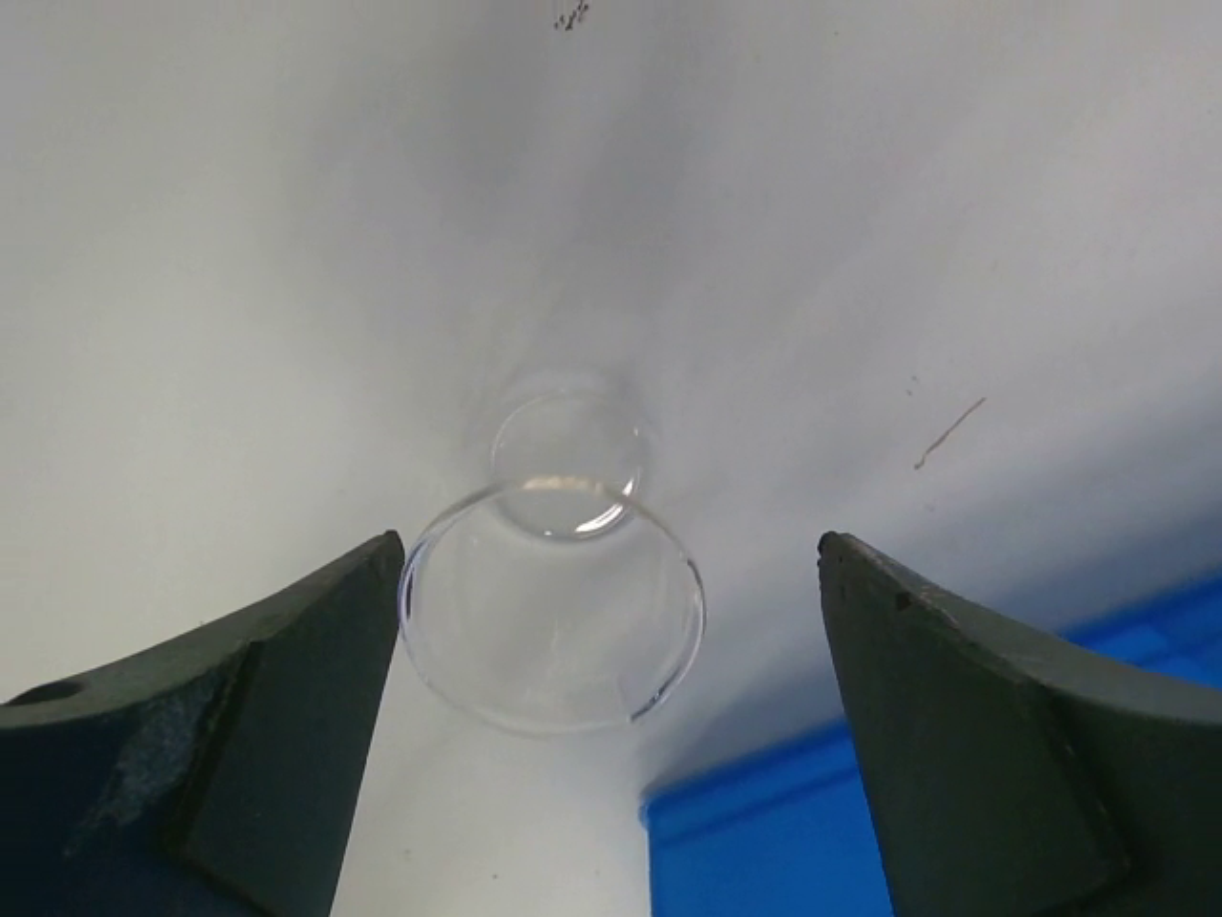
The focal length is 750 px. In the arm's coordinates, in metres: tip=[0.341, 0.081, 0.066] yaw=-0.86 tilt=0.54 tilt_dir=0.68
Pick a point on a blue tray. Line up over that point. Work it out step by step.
Blue tray: at (766, 835)
Going straight down, the gripper lands at: (608, 459)
Gap right in the image ≈ 0.044 m
Gap up in the image ≈ -0.108 m
Image right, in the arm's axes = (cos(yaw), sin(yaw)) = (cos(-0.86), sin(-0.86)) = (0.652, -0.758)
Image up, in the arm's axes = (-sin(yaw), cos(yaw)) = (0.758, 0.652)
Move = gap right × image right + gap up × image up = 0.044 × (0.652, -0.758) + (-0.108) × (0.758, 0.652) = (-0.053, -0.104) m
Target = tip + move = (0.341, 0.081) + (-0.053, -0.104) = (0.288, -0.023) m
Length of the move = √((-0.053)² + (-0.104)²) = 0.117 m
Lined up before the move (within 0.02 m)? 0.117 ≥ 0.02, so no
